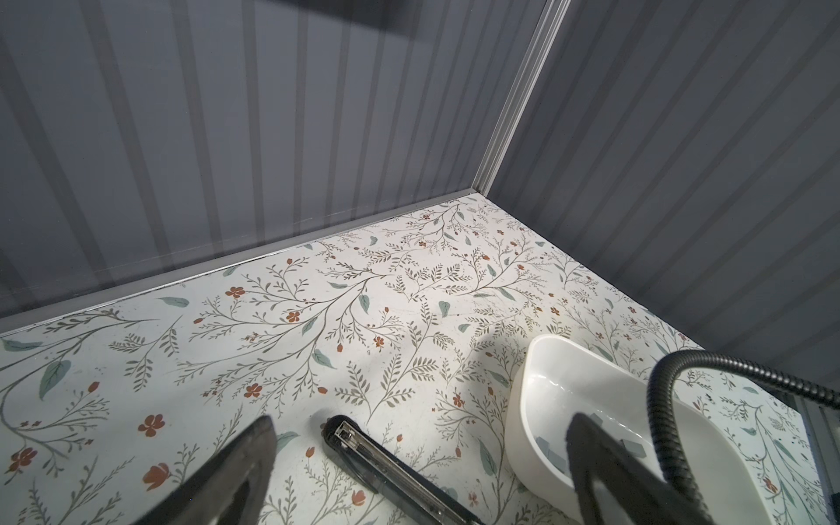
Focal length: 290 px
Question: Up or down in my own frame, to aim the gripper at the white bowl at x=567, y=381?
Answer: Down

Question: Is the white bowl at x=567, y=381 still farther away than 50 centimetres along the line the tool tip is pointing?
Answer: No

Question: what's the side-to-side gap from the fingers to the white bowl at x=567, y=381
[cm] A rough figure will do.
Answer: Right 19 centimetres

